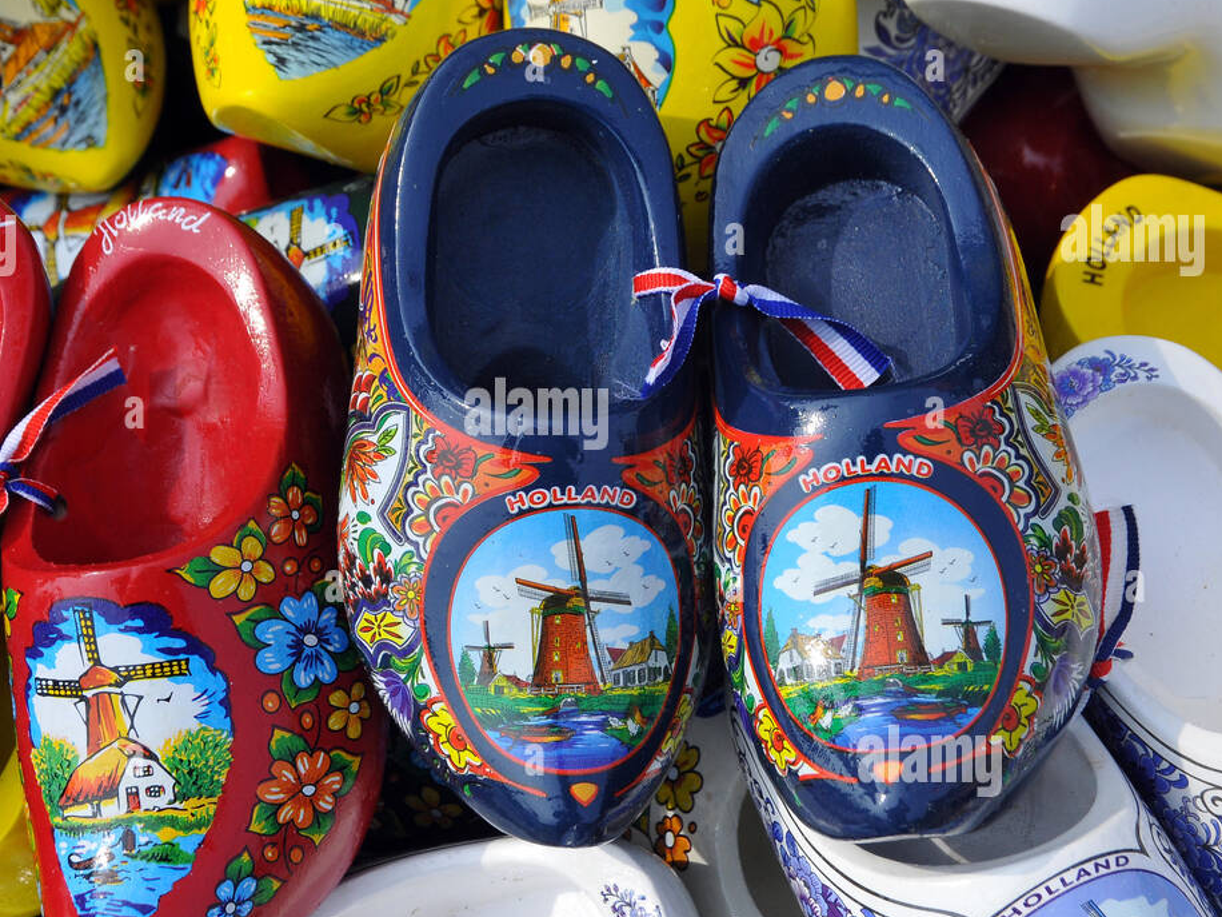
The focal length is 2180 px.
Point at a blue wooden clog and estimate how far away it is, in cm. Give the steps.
Pixel: (526, 441)
Edge pixels: (512, 31), (547, 842)
Apparent span = sqrt((547 - 512)^2 + (842 - 31)^2) = 812 px
True span: about 11.4 cm
Distance from the camera = focal length * true span / apparent span = 2180 * 11.4 / 812 = 30.6 cm
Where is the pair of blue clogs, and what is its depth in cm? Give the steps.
Pixel: (638, 475)
Edge pixels: (415, 100), (998, 801)
Apparent span = sqrt((998 - 415)^2 + (801 - 100)^2) = 912 px
True span: about 12.7 cm
Distance from the camera = focal length * true span / apparent span = 2180 * 12.7 / 912 = 30.4 cm
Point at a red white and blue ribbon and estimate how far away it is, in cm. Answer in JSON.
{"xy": [0, 467], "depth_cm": 32.6}
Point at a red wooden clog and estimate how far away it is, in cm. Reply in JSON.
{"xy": [188, 616], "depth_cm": 31.0}
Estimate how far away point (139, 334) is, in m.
0.346
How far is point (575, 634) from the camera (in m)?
0.297
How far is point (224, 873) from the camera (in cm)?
30.7
